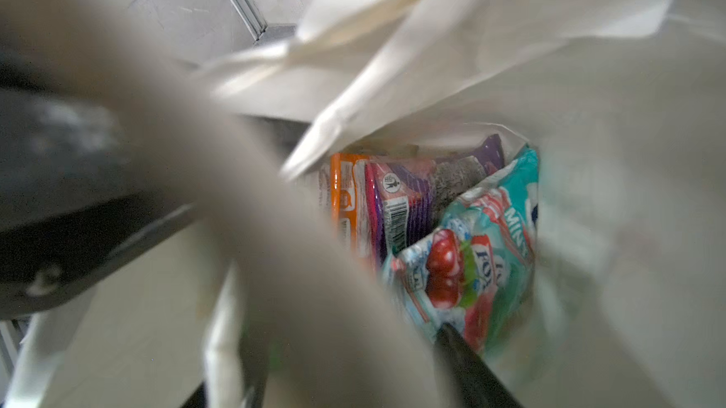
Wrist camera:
- Give the two-axis move, ignoring depth, that centers the gripper on the purple packet @ (406,193).
Options: right by 0.034 m and up by 0.002 m | left by 0.034 m and up by 0.002 m
- right by 0.034 m and up by 0.002 m
- How far does the camera sit from the orange packet @ (342,202)?
Options: 0.167 m | 0.480 m | 0.284 m
- 0.167 m
- Left or right of the claw is the teal packet @ (468,262)?
Options: right | left
- right
